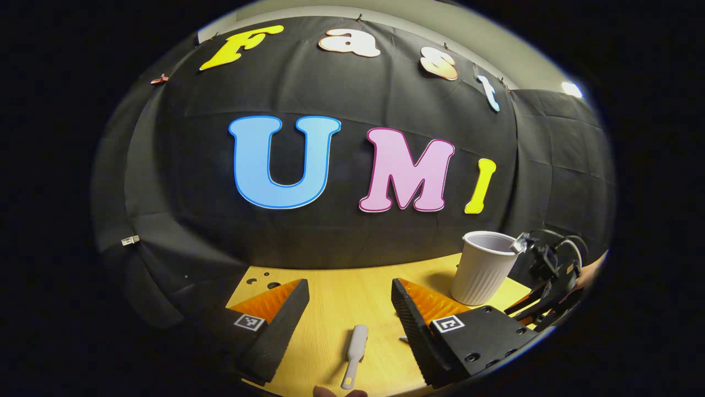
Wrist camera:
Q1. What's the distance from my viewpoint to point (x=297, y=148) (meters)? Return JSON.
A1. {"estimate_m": 0.41}

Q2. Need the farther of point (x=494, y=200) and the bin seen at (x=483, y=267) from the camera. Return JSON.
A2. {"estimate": "point (x=494, y=200)"}

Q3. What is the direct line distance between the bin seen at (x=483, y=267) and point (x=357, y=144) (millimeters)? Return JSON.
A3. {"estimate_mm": 514}

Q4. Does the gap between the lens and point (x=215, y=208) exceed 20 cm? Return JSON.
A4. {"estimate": true}

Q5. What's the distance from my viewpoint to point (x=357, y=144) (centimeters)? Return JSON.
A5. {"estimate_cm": 44}

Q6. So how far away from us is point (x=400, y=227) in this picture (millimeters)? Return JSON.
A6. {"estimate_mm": 587}

